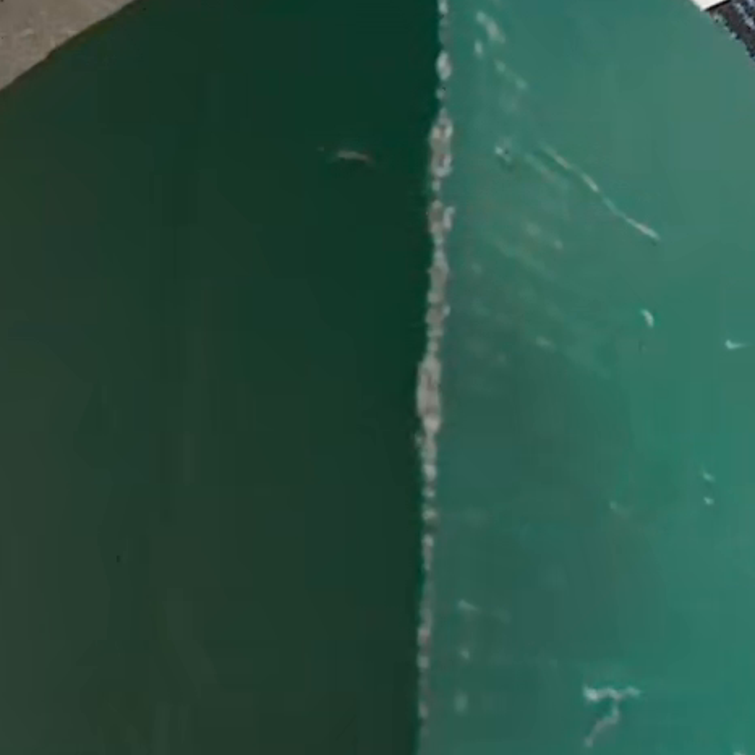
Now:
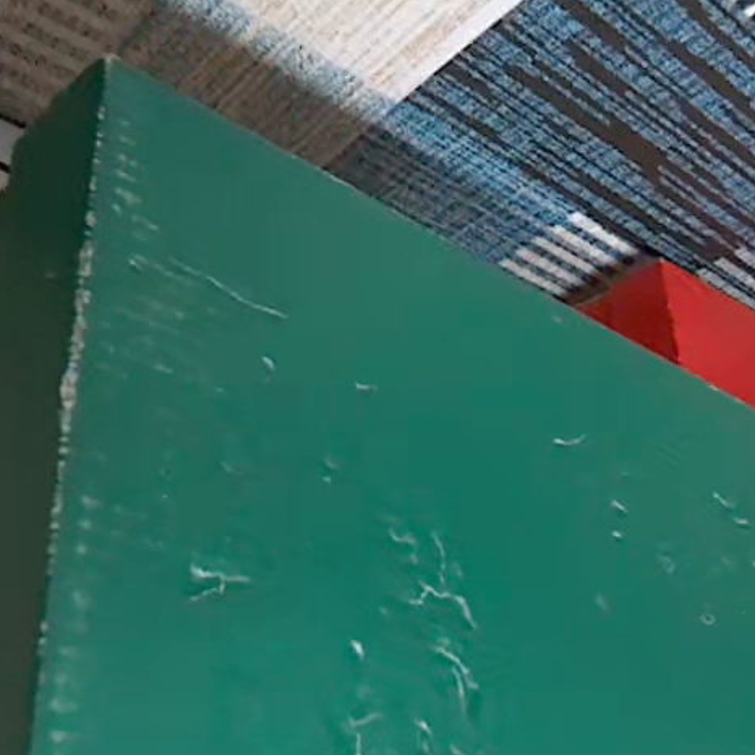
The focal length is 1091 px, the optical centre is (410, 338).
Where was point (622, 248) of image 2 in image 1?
out of view
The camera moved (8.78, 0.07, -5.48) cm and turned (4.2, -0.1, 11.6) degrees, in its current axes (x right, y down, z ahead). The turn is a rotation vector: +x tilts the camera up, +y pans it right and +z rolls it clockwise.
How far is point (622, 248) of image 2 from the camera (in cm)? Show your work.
Same point in image 1: out of view, so can't triangulate
Depth: about 65.5 cm
